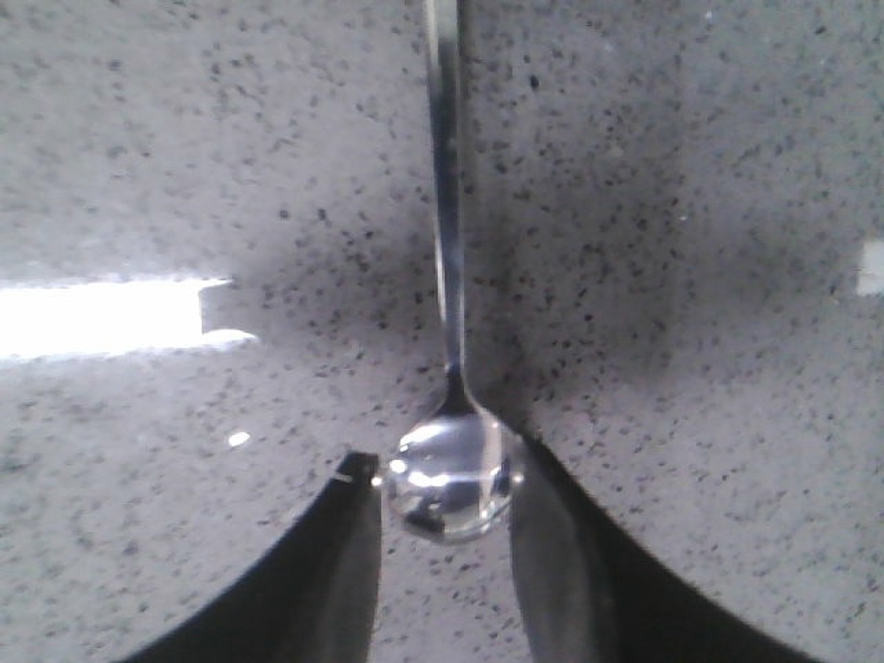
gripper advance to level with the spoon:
5 cm
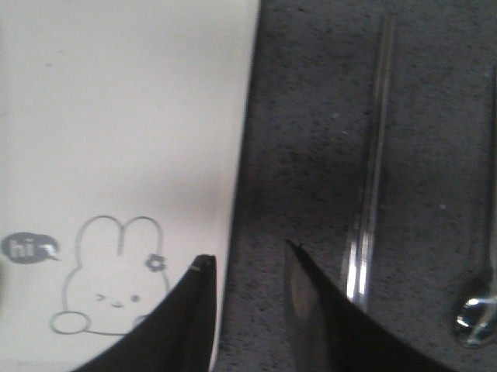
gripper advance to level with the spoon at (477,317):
10 cm
